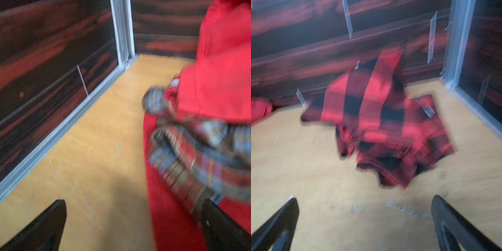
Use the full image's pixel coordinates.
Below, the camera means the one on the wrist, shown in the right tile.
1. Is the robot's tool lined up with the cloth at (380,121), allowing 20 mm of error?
No
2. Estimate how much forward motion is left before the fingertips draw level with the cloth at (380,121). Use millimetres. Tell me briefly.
132 mm in the pointing direction.
